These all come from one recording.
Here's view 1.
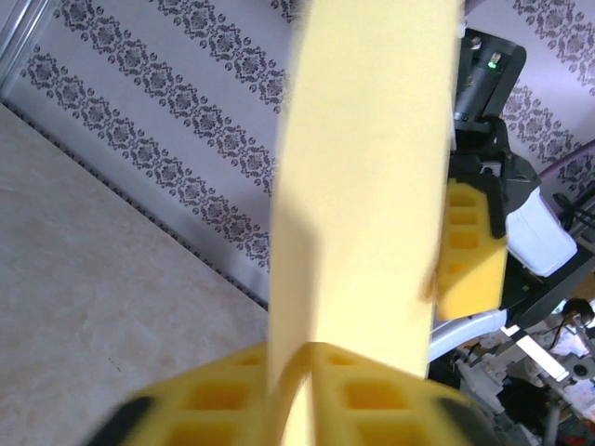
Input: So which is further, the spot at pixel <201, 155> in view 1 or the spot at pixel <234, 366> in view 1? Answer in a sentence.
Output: Of the spot at pixel <201, 155> in view 1 and the spot at pixel <234, 366> in view 1, the camera is farther from the spot at pixel <201, 155> in view 1.
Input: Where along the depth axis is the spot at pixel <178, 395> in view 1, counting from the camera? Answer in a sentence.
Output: The spot at pixel <178, 395> in view 1 is at a depth of 0.065 m.
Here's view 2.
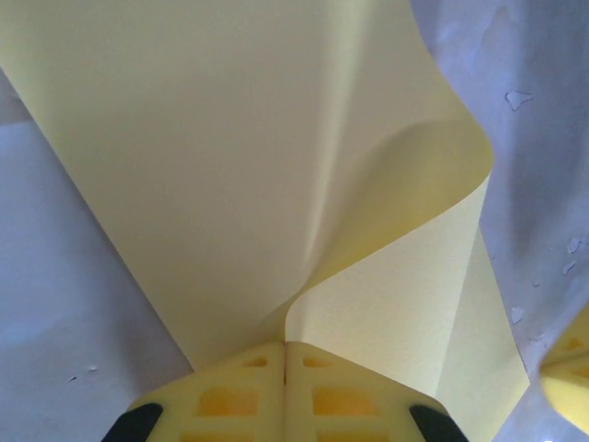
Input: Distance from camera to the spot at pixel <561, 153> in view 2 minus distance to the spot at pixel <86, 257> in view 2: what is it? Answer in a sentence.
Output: The spot at pixel <561, 153> in view 2 is more remote from the camera than the spot at pixel <86, 257> in view 2 by 0.088 m.
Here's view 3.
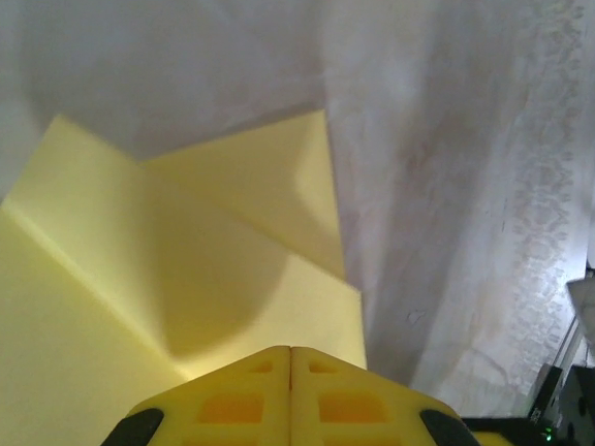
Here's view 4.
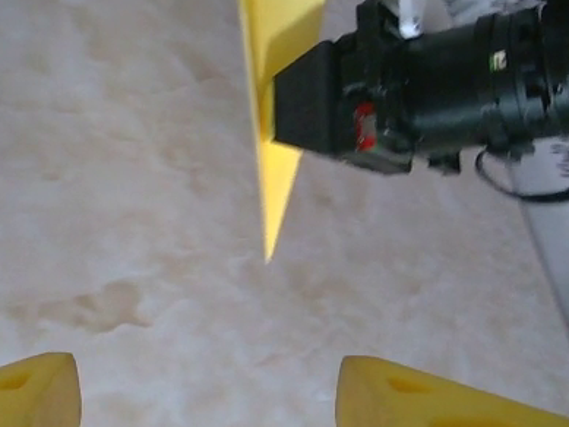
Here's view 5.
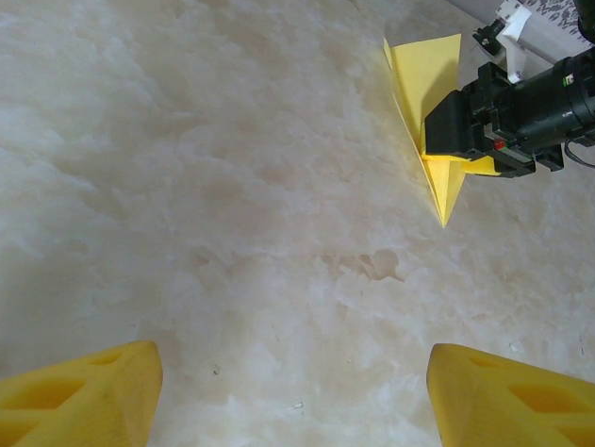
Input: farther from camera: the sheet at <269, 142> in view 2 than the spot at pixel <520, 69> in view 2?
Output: No
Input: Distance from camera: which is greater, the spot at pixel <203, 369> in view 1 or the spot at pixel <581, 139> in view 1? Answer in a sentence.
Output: Between the spot at pixel <203, 369> in view 1 and the spot at pixel <581, 139> in view 1, the one lying at greater depth is the spot at pixel <581, 139> in view 1.
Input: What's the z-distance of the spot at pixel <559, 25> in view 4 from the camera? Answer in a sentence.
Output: The distance from the camera to the spot at pixel <559, 25> in view 4 comes out to 0.234 m.
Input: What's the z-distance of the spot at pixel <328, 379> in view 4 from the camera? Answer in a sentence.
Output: The range from the camera to the spot at pixel <328, 379> in view 4 is 0.401 m.
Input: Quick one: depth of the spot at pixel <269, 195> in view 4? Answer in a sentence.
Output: Looking through the camera, the spot at pixel <269, 195> in view 4 is about 0.322 m away.
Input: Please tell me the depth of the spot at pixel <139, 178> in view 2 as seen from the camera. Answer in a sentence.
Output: The spot at pixel <139, 178> in view 2 lies at roughly 0.076 m from the camera.
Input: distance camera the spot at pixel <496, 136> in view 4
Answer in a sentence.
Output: The spot at pixel <496, 136> in view 4 is at a depth of 0.257 m.
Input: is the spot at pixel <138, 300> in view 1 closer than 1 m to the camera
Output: Yes
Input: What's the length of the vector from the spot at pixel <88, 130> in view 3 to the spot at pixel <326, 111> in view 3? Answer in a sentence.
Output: Between the spot at pixel <88, 130> in view 3 and the spot at pixel <326, 111> in view 3, the distance is 0.068 m.
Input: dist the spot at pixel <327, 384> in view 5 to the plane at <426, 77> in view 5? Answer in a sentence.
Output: The segment joining the spot at pixel <327, 384> in view 5 and the plane at <426, 77> in view 5 has a length of 0.311 m.
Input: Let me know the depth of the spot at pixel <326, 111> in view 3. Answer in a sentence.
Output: From where the picture was taken, the spot at pixel <326, 111> in view 3 is about 0.119 m away.
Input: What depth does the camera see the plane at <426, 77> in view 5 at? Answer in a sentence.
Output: From the lens, the plane at <426, 77> in view 5 is about 0.380 m away.
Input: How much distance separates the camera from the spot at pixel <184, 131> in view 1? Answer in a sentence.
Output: From where the picture was taken, the spot at pixel <184, 131> in view 1 is about 0.722 m away.
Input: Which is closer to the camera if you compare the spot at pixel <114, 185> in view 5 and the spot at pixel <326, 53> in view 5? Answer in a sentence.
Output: Comparing the spot at pixel <114, 185> in view 5 and the spot at pixel <326, 53> in view 5, the smaller distance from the camera belongs to the spot at pixel <114, 185> in view 5.
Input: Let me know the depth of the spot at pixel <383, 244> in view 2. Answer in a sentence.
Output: The camera sees the spot at pixel <383, 244> in view 2 at a depth of 0.112 m.
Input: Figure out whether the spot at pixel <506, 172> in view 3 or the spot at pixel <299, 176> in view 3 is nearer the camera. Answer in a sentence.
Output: Out of the spot at pixel <299, 176> in view 3 and the spot at pixel <506, 172> in view 3, closest to the camera is the spot at pixel <299, 176> in view 3.
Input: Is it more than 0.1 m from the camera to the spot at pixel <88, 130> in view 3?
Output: No
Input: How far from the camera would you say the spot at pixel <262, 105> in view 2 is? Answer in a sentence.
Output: Along the camera's viewing axis, the spot at pixel <262, 105> in view 2 is 0.088 m out.
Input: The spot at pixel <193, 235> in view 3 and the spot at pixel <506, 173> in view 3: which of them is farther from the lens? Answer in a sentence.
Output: Of the spot at pixel <193, 235> in view 3 and the spot at pixel <506, 173> in view 3, the more remote from the camera is the spot at pixel <506, 173> in view 3.
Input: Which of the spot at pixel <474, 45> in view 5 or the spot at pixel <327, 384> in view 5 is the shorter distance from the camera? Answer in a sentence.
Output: The spot at pixel <474, 45> in view 5 and the spot at pixel <327, 384> in view 5 differ in depth, and the closer of them is the spot at pixel <327, 384> in view 5.
